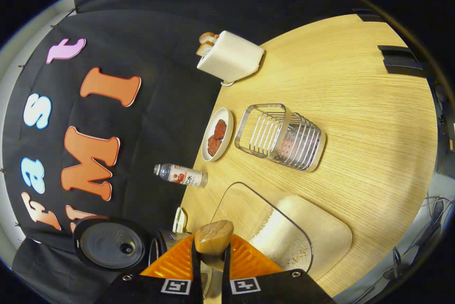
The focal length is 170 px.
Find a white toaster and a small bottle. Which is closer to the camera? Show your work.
White toaster: pixel (230, 57), depth ≈ 36.3 cm
Small bottle: pixel (181, 174), depth ≈ 52.3 cm
Compare the depths: 36.3 < 52.3
Answer: white toaster
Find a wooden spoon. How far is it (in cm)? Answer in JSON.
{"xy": [213, 236], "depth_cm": 10.4}
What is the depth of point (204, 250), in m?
0.102
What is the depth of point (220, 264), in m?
0.106
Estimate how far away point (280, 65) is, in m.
0.325
